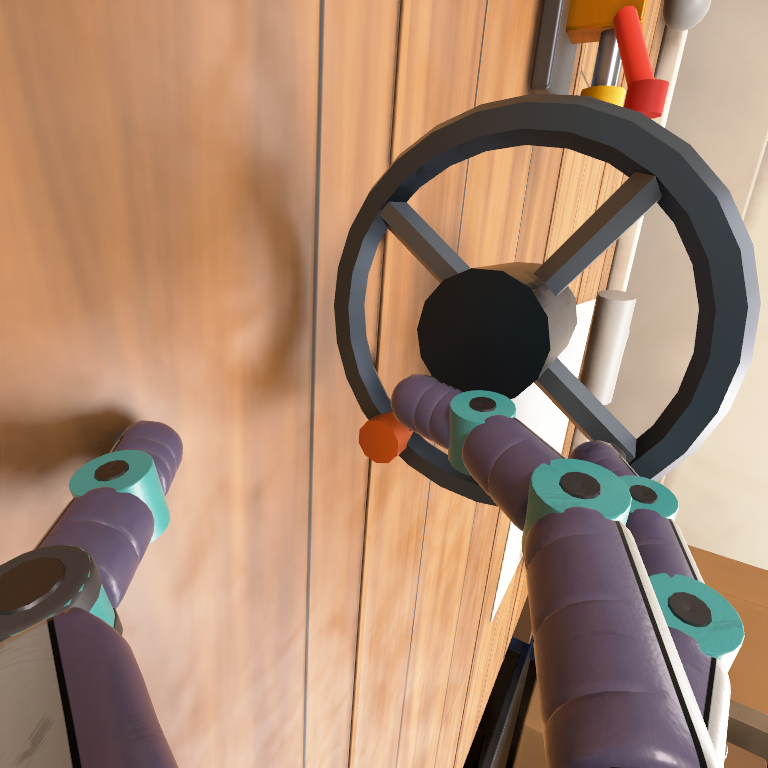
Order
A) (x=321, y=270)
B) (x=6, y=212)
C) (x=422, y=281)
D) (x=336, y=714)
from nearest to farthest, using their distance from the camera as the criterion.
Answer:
(x=6, y=212) → (x=321, y=270) → (x=422, y=281) → (x=336, y=714)

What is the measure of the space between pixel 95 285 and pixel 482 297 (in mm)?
90

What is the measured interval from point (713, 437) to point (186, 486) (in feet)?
6.08

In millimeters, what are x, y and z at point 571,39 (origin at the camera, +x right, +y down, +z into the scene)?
(136, -249, 340)

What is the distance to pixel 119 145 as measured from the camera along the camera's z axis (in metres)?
0.10

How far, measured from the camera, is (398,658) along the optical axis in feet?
1.20

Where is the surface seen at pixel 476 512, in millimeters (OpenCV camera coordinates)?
(97, 135, 495)

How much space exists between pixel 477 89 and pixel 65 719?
0.979 ft

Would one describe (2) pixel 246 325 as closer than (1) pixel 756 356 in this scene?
Yes

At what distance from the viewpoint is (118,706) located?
0.185 feet

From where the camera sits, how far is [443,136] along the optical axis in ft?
0.43

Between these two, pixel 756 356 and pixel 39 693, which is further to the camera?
pixel 756 356

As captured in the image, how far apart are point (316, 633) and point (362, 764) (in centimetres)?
19.3

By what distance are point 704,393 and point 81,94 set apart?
15.2 cm

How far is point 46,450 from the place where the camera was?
0.10 meters

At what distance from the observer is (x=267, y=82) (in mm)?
132

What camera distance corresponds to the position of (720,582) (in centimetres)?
118.3

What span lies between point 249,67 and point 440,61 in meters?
0.12

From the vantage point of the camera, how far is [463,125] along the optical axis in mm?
127

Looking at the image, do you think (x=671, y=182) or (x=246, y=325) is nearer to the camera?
(x=671, y=182)

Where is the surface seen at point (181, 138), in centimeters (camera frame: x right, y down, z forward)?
(-4.9, -5.9, 11.3)

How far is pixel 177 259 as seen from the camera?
0.12 m

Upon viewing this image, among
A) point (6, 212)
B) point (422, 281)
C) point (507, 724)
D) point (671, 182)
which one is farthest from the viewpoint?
point (507, 724)
